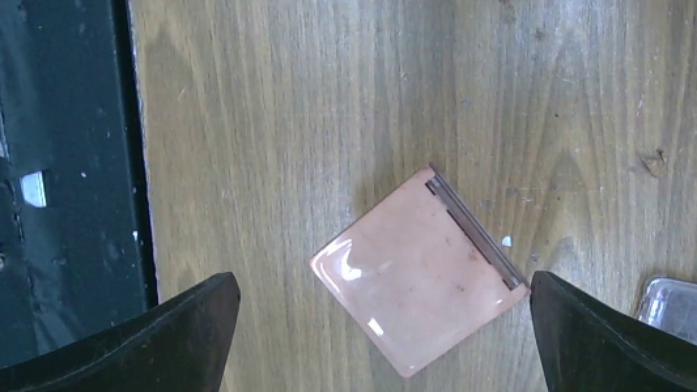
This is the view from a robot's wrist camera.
Q1. Width across the peach compact, please. [cm]
A1. 7

Q2. Depth of the peach compact from the viewer (cm)?
A2. 21

